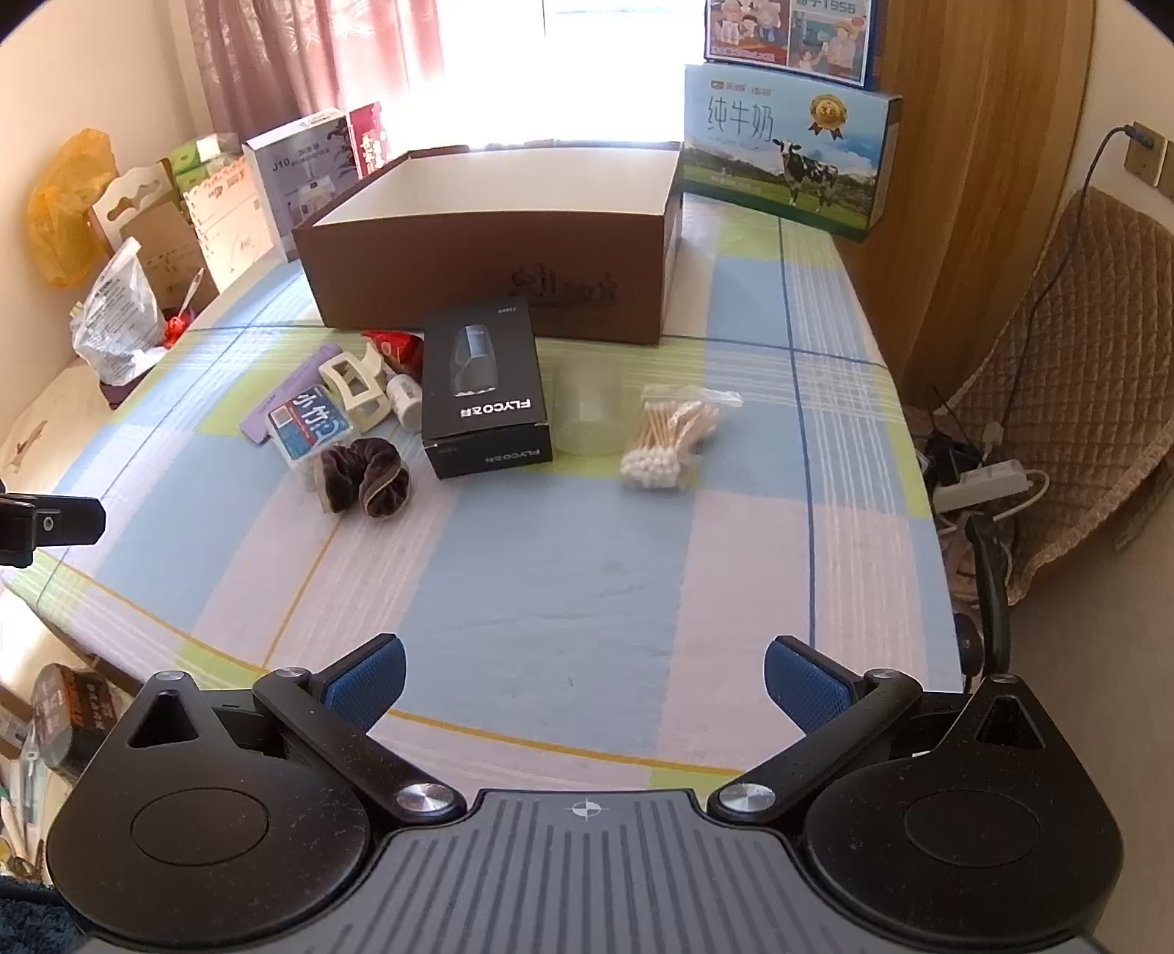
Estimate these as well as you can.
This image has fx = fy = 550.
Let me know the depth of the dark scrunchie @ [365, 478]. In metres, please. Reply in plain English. The range from the camera to the dark scrunchie @ [365, 478] is 0.325 metres.
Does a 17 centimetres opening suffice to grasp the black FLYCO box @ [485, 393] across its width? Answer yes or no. yes
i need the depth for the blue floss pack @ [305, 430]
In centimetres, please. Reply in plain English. From the viewpoint of this photo, the blue floss pack @ [305, 430] is 36.1 centimetres away.
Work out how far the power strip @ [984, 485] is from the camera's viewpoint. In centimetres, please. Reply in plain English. The distance from the camera to the power strip @ [984, 485] is 63.8 centimetres.
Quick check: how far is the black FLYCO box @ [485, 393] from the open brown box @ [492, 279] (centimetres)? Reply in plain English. The segment joining the black FLYCO box @ [485, 393] and the open brown box @ [492, 279] has a length of 14.6 centimetres.
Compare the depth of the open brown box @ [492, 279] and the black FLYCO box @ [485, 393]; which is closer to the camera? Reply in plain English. Of the open brown box @ [492, 279] and the black FLYCO box @ [485, 393], the lower depth value goes to the black FLYCO box.
